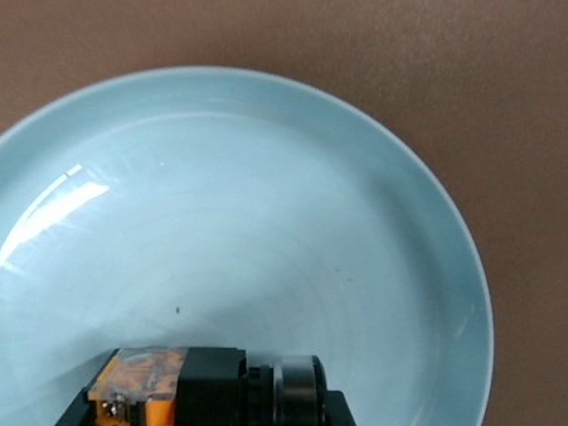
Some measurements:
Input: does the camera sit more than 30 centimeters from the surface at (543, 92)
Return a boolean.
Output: false
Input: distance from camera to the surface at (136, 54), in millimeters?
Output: 153 millimeters.
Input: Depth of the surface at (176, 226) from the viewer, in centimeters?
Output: The surface at (176, 226) sits about 15.5 centimeters away.
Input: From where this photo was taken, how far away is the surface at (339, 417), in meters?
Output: It's roughly 0.135 meters from the lens.
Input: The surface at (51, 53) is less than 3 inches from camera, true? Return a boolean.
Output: false
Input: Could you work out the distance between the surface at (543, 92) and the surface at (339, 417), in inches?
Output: 5.2 inches
